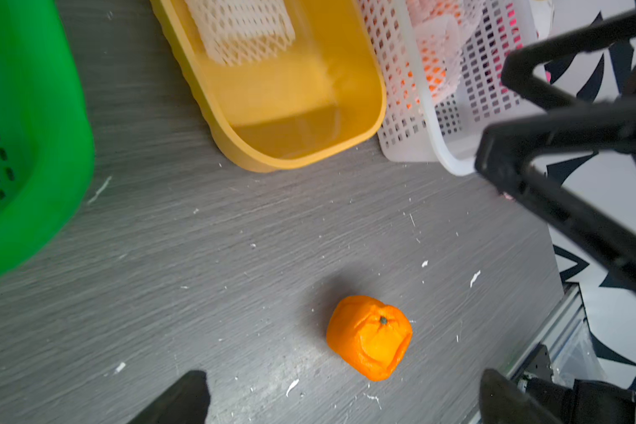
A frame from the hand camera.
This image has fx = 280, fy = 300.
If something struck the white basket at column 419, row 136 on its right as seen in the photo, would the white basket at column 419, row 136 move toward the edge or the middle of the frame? The middle
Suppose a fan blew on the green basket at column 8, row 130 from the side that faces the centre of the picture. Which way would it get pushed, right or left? Left
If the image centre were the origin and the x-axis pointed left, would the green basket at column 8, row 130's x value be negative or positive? Positive
